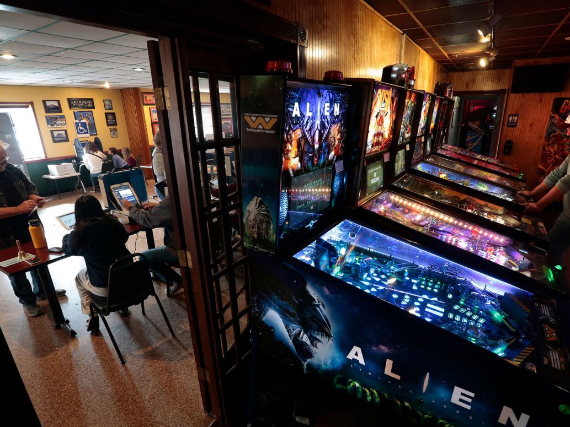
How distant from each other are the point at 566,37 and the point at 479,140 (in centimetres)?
526

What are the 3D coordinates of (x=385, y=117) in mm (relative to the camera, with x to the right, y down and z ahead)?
(763, -730, 2348)

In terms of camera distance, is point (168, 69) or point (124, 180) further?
point (124, 180)

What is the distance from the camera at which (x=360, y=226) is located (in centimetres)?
211

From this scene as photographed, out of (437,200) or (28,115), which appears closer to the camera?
(437,200)

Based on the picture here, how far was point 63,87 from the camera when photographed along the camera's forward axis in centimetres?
885

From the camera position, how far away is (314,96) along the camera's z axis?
1.54m

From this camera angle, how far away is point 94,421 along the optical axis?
6.74ft

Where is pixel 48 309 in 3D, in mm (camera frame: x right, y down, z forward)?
(-2415, 982, 3255)

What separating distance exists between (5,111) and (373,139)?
31.8ft

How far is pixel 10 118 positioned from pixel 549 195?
9.99m

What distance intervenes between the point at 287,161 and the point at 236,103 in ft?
1.57

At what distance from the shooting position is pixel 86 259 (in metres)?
2.47

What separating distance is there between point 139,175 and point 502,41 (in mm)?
5506

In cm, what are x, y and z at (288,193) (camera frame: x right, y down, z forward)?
(2, -10, 154)

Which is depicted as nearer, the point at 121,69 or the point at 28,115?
the point at 121,69

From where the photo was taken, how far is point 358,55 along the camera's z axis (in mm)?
3027

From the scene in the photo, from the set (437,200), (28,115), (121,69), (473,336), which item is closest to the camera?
(473,336)

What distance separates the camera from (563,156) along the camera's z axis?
20.4 ft

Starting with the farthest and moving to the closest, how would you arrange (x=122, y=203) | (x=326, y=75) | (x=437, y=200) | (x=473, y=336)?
1. (x=122, y=203)
2. (x=437, y=200)
3. (x=326, y=75)
4. (x=473, y=336)

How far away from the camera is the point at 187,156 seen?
1.49 metres

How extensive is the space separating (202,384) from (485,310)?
1728 mm

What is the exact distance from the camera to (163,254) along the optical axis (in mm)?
3345
